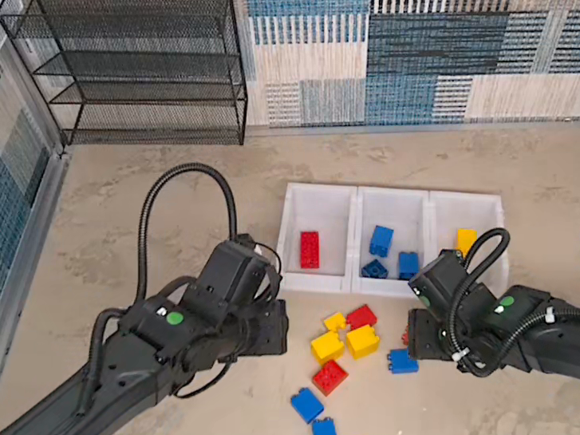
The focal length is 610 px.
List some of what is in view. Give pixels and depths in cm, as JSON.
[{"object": "red lego", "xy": [363, 317], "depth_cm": 95.7}, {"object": "black wire mesh shelf", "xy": [113, 54], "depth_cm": 111.3}]
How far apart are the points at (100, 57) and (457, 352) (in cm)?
84.2
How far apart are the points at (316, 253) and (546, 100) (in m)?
0.587
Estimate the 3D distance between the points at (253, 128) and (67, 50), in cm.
37.4
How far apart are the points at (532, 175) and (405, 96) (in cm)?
29.0
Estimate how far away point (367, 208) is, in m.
1.043
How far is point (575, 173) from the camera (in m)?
1.146
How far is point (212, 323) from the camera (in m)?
0.608
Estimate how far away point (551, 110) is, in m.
1.244
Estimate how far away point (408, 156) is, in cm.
119.2
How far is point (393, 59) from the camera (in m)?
1.146
